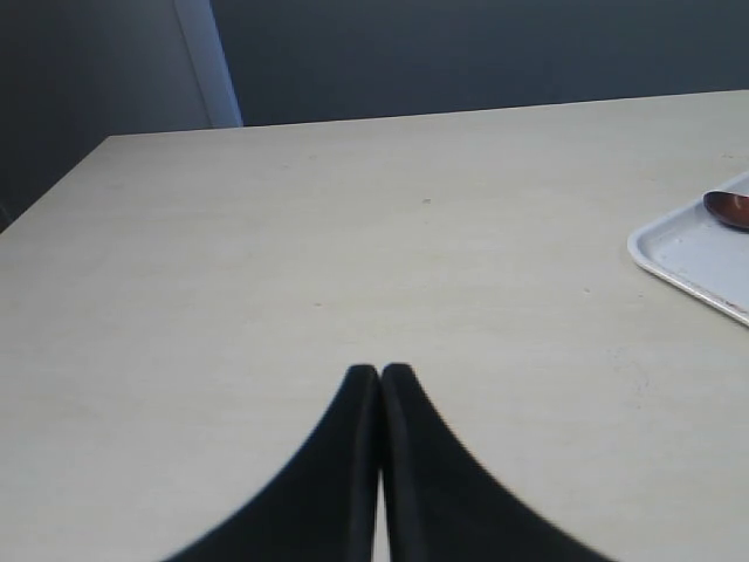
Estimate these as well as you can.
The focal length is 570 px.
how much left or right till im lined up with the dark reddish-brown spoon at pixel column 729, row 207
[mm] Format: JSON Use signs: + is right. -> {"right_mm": 267}
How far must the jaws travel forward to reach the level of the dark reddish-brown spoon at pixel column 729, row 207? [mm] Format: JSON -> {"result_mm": 321}
